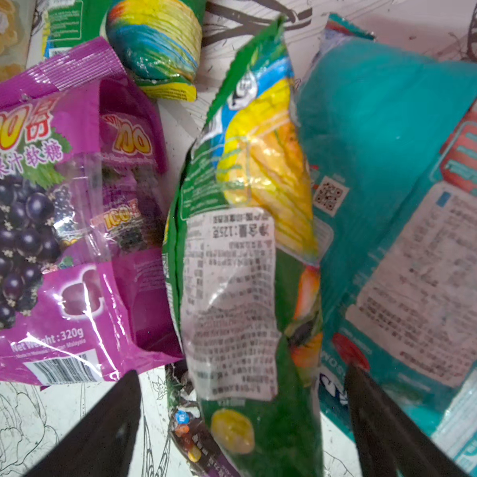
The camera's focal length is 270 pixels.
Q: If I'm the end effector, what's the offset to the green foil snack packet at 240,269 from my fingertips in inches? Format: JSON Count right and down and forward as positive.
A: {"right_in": 0.0, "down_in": -1.5, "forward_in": 0.4}
